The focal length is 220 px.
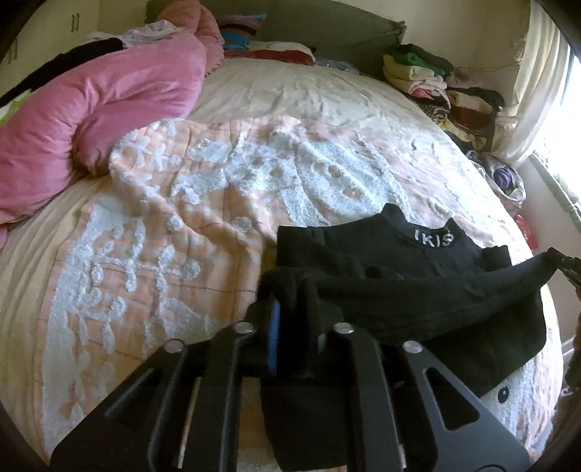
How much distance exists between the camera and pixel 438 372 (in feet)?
0.160

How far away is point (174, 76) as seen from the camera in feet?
1.076

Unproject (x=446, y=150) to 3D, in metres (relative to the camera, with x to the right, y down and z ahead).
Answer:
(0.537, -0.277, 0.598)

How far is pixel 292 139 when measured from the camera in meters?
0.367

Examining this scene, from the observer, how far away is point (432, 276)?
0.224 metres

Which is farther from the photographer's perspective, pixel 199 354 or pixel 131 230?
pixel 131 230

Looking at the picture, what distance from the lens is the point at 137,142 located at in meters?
0.260

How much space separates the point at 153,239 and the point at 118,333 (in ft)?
0.332

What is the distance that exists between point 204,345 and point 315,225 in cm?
20.1

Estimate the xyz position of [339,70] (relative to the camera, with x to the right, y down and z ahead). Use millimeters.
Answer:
(336, -1097, 1212)

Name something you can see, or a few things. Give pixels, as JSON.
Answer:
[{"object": "rolled pink duvet", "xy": [90, 108]}]

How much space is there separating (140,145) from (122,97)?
14.0 cm

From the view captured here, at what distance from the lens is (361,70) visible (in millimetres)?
1369

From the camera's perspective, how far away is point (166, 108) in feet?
1.068

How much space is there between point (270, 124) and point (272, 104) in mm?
182

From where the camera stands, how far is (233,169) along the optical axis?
0.299 metres

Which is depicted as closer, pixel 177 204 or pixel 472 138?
pixel 177 204
